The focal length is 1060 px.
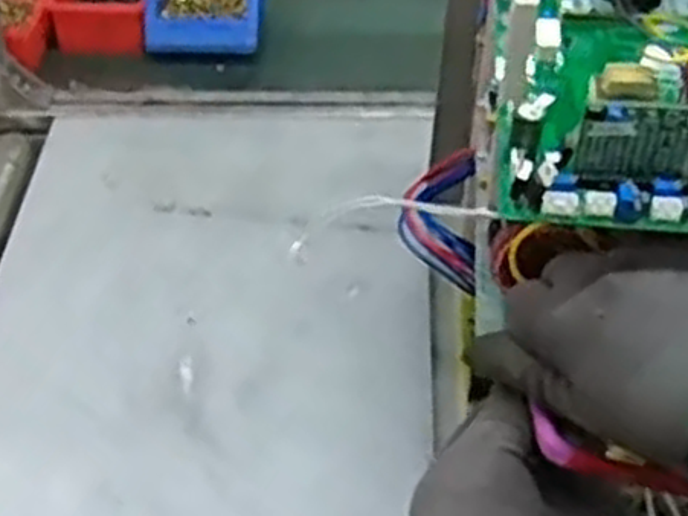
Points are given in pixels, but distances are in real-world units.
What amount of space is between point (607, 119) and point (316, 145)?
49.3 centimetres

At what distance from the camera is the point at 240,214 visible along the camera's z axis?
0.819 metres

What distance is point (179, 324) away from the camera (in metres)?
0.718

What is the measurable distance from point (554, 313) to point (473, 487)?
7.7 cm

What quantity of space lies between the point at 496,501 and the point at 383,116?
54.1cm

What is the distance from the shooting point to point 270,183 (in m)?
0.849

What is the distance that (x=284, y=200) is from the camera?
82.9cm

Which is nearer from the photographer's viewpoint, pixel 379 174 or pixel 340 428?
pixel 340 428

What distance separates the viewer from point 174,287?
2.446 ft

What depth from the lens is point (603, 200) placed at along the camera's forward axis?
0.424 meters

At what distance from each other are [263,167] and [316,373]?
22.9cm

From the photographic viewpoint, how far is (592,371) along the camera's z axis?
43.3 centimetres

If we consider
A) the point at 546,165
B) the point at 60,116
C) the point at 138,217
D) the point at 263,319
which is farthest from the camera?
the point at 60,116

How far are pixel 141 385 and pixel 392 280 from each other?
194 mm

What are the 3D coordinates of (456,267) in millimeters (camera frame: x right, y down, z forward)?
(64, 6, 623)

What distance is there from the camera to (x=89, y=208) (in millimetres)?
802

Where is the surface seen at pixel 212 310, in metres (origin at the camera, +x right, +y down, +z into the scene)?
(-0.091, 0.036, 0.731)

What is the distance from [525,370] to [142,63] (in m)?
0.623

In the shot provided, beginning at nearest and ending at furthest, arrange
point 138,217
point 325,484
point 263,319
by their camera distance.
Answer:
point 325,484 < point 263,319 < point 138,217

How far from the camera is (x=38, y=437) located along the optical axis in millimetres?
612

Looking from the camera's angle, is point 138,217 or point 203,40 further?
point 203,40

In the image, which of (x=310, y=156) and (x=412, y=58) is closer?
(x=310, y=156)

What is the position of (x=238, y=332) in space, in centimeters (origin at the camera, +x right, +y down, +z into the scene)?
(-7.1, 5.0, 71.9)
